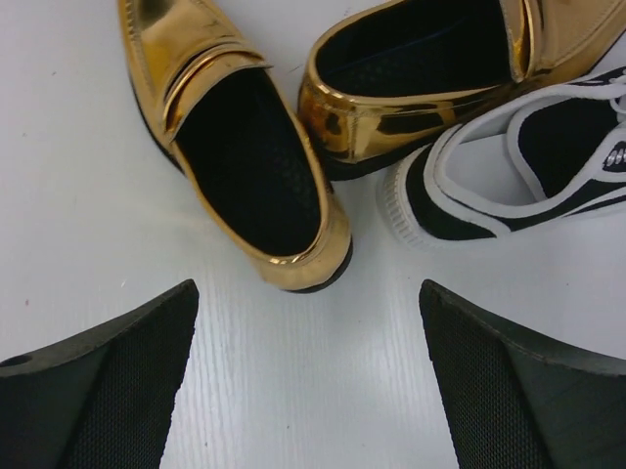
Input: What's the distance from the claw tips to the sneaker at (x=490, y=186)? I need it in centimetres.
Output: About 16.5 cm straight-line.
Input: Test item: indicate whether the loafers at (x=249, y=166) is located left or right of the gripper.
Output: From what I can see, left.
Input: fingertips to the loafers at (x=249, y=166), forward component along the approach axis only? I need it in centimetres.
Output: 8.5 cm in the pointing direction.
